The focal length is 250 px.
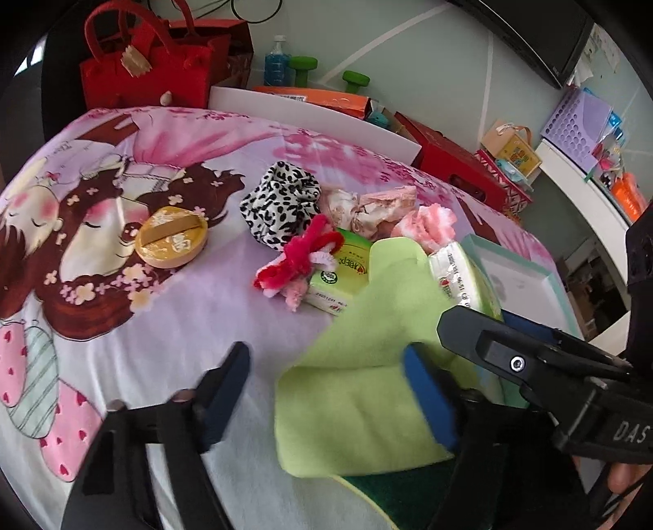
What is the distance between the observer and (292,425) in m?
0.108

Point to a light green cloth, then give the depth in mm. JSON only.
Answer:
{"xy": [367, 367], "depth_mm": 123}

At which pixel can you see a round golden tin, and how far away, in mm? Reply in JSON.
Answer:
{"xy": [172, 236], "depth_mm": 137}

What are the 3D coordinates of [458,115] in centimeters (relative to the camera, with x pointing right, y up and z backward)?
(43.4, 53.9, -60.3)

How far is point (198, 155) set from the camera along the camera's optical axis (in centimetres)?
22.1

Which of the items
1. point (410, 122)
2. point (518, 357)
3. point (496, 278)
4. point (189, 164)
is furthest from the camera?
point (410, 122)

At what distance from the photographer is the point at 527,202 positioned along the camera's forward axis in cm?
63.7

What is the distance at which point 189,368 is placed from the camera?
0.113 metres

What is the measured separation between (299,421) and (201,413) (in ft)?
0.194

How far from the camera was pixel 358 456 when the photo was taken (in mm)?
97

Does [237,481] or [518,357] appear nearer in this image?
[518,357]

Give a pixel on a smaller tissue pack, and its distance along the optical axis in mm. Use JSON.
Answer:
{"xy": [339, 273], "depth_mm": 158}

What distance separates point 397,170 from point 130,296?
0.392 m

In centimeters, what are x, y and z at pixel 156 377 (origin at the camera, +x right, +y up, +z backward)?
(-8.8, -5.1, -10.2)

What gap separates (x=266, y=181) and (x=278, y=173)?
0.058 feet

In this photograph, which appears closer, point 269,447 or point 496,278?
point 269,447

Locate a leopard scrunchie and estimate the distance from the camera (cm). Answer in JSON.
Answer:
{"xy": [282, 199], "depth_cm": 14.3}

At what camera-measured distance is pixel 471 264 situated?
0.374 feet

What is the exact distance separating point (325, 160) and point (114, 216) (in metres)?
0.252

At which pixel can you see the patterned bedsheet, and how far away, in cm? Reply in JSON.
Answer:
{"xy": [172, 326], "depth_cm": 12.1}

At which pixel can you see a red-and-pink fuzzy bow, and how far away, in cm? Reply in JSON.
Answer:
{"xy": [298, 261], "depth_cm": 14.2}

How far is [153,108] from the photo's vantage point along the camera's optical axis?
263 mm

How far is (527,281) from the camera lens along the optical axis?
323 mm
